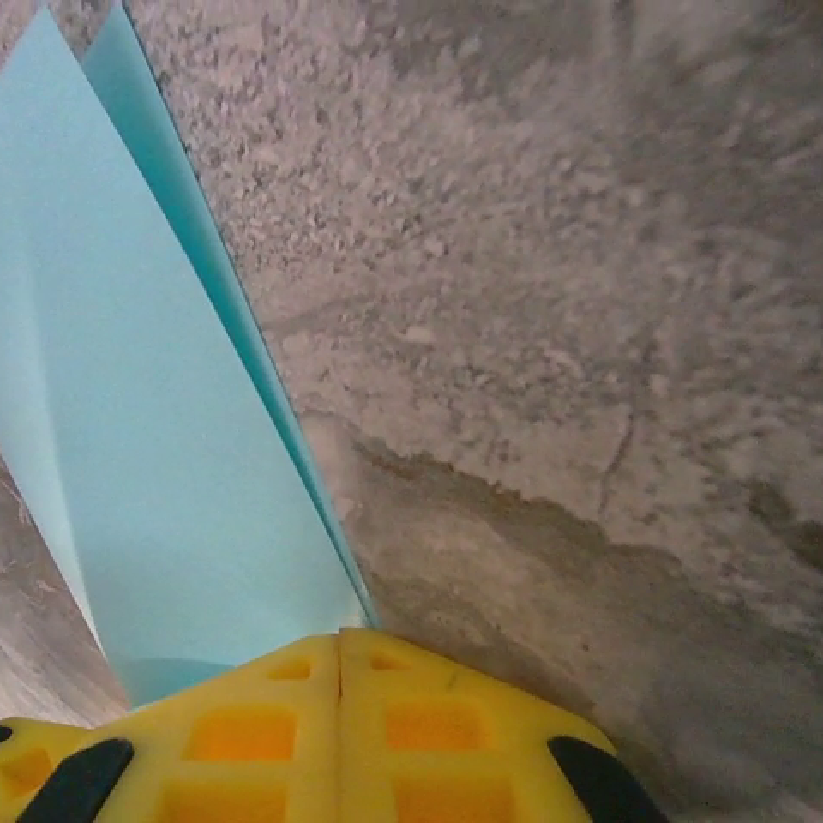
### Left or right: which way must the jaws travel to line up with the paper at [177, 513]?
left

### Is the paper at [177, 513] beyond where the jaws end up after a 40 millimeters advance along their pointing direction?
No.

